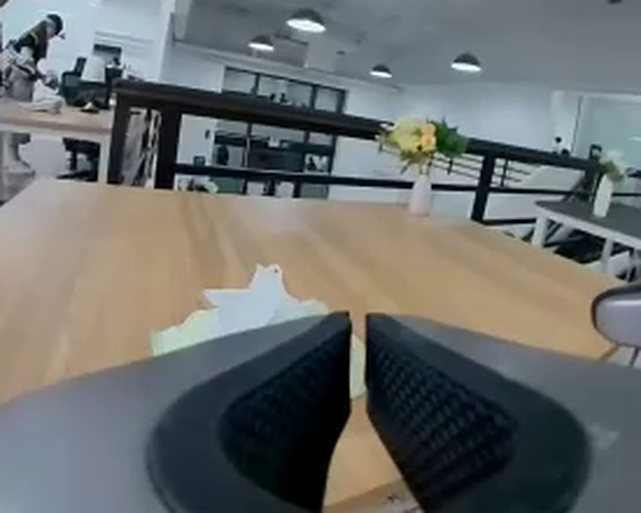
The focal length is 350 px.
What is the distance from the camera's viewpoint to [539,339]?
464 millimetres

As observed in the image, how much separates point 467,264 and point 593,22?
5.66 metres

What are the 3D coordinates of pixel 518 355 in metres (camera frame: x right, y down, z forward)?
(0.044, 0.025, 0.076)

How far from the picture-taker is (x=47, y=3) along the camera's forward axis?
342.7 centimetres

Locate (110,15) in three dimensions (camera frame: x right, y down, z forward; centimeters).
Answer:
(-325.4, -330.6, 400.3)

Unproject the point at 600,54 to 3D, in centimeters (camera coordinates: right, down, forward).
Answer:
(430.6, -279.0, 377.2)

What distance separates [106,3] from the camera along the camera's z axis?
385.7 centimetres

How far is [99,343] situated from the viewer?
1.130ft

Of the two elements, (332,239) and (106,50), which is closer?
(332,239)

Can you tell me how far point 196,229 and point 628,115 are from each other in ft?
21.09

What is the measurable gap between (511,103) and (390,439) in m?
6.77

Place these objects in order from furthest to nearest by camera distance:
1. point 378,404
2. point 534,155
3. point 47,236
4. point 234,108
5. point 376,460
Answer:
point 534,155 → point 234,108 → point 47,236 → point 376,460 → point 378,404

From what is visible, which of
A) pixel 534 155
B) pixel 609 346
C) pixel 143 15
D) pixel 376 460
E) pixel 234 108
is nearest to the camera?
pixel 376 460

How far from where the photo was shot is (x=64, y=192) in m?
0.69

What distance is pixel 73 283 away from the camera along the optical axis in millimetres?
421

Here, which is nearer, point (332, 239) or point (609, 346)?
point (609, 346)

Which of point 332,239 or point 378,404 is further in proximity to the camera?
point 332,239

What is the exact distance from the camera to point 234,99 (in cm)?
95.3

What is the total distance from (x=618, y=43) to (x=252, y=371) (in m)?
6.27

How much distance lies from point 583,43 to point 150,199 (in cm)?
612.0

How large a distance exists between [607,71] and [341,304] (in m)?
6.16

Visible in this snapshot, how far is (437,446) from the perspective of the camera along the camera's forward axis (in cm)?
8.3

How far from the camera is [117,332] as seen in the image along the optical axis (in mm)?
367
